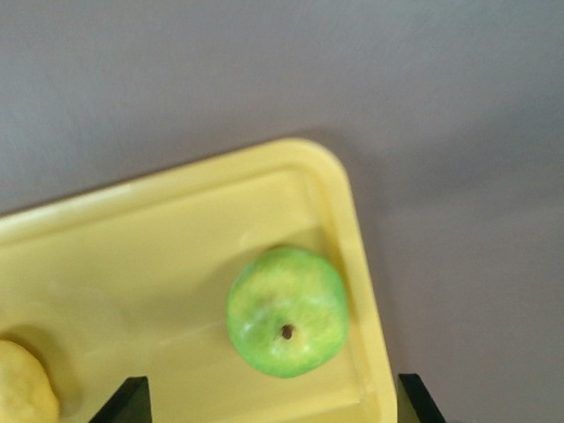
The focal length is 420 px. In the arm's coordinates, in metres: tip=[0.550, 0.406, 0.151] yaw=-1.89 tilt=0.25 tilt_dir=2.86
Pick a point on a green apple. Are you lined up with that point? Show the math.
Green apple: pixel (289, 298)
Where the gripper would land: (281, 262)
Offset right in the image ≈ 0.005 m
Offset up in the image ≈ -0.013 m
Image right, in the arm's axes = (cos(yaw), sin(yaw)) = (cos(-1.89), sin(-1.89)) = (-0.314, -0.949)
Image up, in the arm's axes = (-sin(yaw), cos(yaw)) = (0.949, -0.314)
Move = offset right × image right + offset up × image up = 0.005 × (-0.314, -0.949) + (-0.013) × (0.949, -0.314) = (-0.014, -0.001) m
Goal = tip + move = (0.550, 0.406) + (-0.014, -0.001) = (0.536, 0.405) m
Distance to move = √((-0.014)² + (-0.001)²) = 0.014 m
Lined up (within 0.02 m)? 0.014 < 0.02, so yes
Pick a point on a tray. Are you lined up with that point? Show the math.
Tray: pixel (107, 280)
Where the gripper would land: (281, 262)
Offset right in the image ≈ -0.129 m
Offset up in the image ≈ -0.029 m
Image right, in the arm's axes = (cos(yaw), sin(yaw)) = (cos(-1.89), sin(-1.89)) = (-0.314, -0.949)
Image up, in the arm's axes = (-sin(yaw), cos(yaw)) = (0.949, -0.314)
Move = offset right × image right + offset up × image up = -0.129 × (-0.314, -0.949) + (-0.029) × (0.949, -0.314) = (0.013, 0.132) m
Goal = tip + move = (0.550, 0.406) + (0.013, 0.132) = (0.563, 0.538) m
Distance to move = √(0.013² + 0.132²) = 0.133 m
Lined up (within 0.02 m)? 0.133 ≥ 0.02, so no
